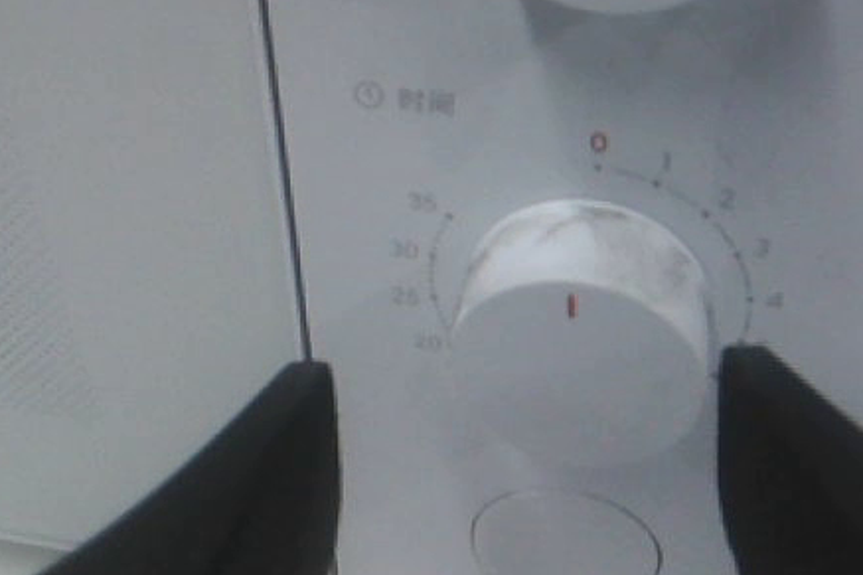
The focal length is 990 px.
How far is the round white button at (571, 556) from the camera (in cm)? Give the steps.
Physical size ~ 3.5 cm
Opposite edges: (474, 556), (660, 556)
Apparent size = 660 - 474 = 186 px
Depth = focal length * physical size / apparent size = 990 * 3.5 / 186 = 18.6 cm
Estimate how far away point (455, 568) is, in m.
0.19
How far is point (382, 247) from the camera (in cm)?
14.8
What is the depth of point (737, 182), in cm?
13.2
